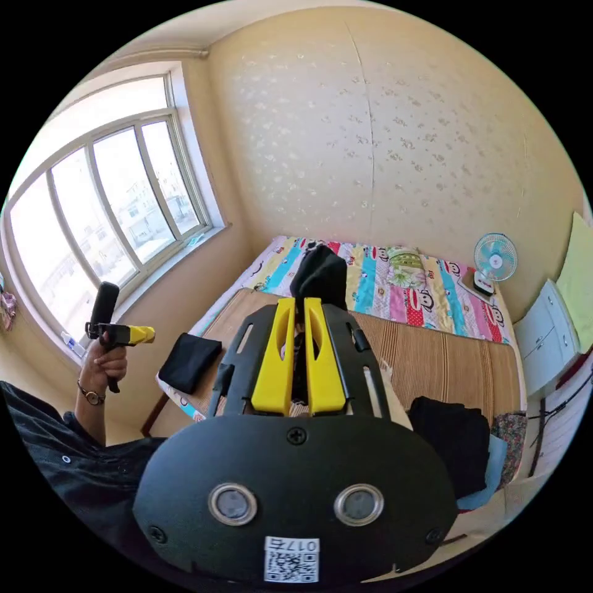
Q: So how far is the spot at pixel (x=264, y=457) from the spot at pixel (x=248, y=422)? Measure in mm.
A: about 13 millimetres
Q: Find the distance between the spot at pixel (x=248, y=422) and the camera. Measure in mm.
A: about 47 millimetres
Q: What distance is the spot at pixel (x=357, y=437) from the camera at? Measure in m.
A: about 0.043 metres
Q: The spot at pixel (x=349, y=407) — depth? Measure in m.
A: about 0.058 metres
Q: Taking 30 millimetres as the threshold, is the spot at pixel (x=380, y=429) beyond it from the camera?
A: yes
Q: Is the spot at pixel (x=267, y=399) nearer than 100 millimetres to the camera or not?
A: yes
